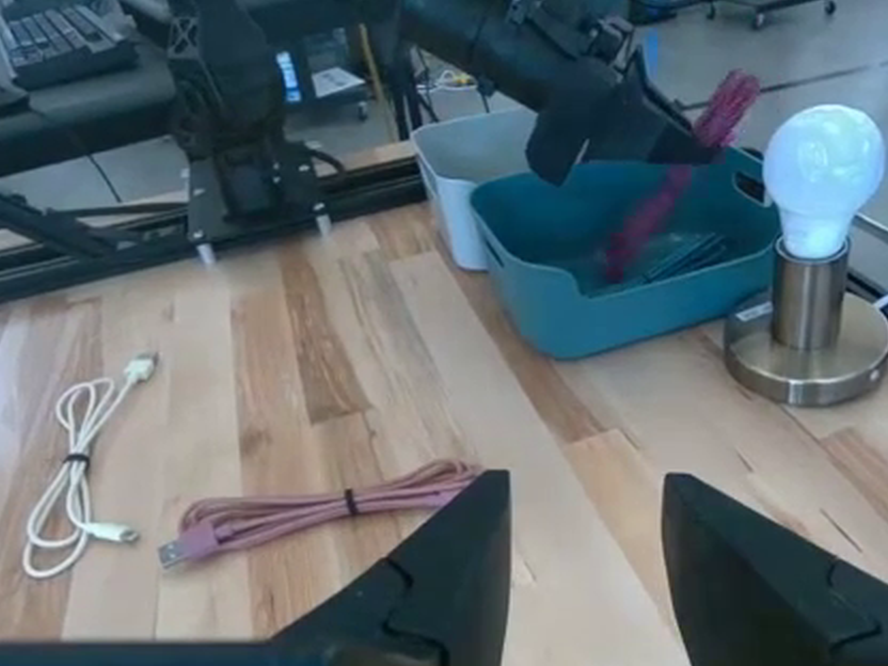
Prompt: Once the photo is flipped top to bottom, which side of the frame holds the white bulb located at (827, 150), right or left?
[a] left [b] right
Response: [b] right

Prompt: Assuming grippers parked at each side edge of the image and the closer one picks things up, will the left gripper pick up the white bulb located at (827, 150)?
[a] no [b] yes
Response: [a] no

